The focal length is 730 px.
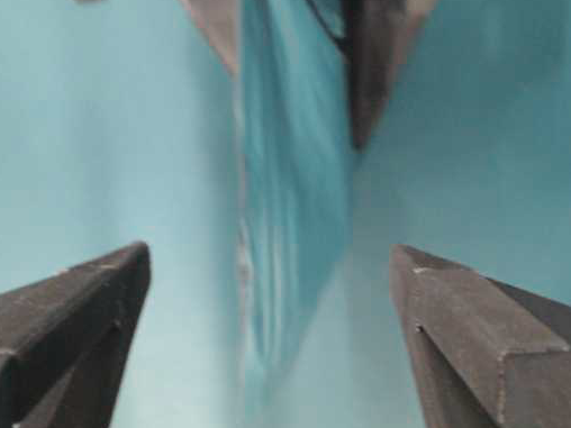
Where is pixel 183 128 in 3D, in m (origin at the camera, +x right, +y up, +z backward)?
(-0.045, 0.038, -0.324)

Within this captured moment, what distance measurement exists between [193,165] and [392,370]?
134mm

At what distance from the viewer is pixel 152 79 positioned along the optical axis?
321 mm

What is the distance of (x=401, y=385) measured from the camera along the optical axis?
0.347m

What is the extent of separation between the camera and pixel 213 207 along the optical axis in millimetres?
330

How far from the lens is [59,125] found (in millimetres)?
330

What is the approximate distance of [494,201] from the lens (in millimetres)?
316

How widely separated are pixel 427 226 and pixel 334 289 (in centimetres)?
5.2

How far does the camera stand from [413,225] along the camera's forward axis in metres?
0.328

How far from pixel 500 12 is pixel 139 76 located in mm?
154

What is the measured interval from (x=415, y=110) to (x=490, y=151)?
0.036 metres

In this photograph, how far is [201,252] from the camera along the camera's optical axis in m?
0.335

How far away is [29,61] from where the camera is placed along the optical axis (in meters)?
0.325

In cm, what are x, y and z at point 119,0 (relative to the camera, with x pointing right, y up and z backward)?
(-7.1, 9.2, -31.5)

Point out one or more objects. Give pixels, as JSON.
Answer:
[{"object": "bag", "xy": [287, 171]}]
